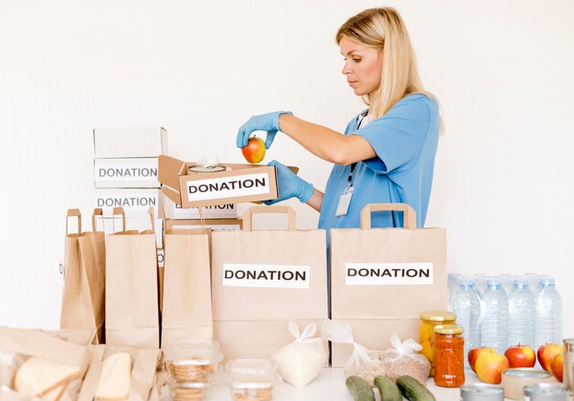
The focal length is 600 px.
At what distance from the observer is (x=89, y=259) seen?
1313 millimetres

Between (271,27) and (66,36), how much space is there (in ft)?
3.39

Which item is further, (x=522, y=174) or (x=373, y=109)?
(x=522, y=174)

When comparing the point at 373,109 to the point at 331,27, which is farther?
the point at 331,27

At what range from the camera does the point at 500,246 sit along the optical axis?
2.96 metres

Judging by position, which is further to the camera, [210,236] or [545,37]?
[545,37]

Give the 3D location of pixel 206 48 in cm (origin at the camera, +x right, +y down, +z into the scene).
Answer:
(-40, -76, 297)

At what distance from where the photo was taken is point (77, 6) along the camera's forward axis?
2991 mm

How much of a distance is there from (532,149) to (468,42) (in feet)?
2.01

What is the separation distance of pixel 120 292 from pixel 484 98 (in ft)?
7.30

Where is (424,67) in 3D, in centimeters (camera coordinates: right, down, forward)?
(68, -65, 294)

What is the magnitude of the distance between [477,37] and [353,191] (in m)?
1.49

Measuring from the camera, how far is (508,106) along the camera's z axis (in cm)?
294

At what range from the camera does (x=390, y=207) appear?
1.40m

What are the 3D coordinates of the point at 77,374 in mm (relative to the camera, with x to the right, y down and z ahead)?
(-387, 322, 1101)

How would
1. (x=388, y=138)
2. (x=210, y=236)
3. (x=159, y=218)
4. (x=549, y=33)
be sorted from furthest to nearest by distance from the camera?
(x=549, y=33) > (x=159, y=218) > (x=388, y=138) > (x=210, y=236)

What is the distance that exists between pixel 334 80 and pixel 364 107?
0.68 feet

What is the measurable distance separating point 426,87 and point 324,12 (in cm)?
63

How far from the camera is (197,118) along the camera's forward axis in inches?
118

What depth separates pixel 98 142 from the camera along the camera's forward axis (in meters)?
2.33

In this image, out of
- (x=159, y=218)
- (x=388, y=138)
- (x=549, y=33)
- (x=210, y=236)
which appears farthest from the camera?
(x=549, y=33)

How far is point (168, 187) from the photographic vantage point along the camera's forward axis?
1.76m

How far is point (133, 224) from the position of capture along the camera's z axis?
233 cm
